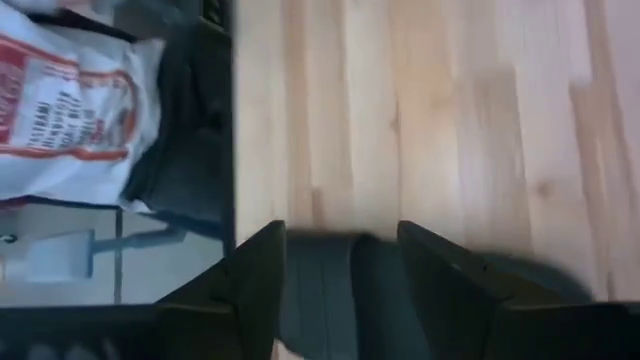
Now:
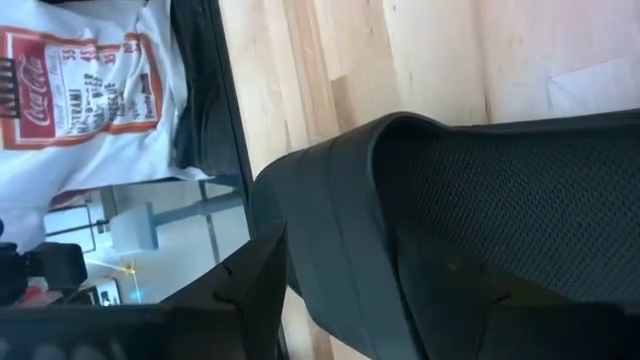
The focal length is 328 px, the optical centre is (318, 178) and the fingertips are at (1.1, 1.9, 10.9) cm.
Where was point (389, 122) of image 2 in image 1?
[359, 237]
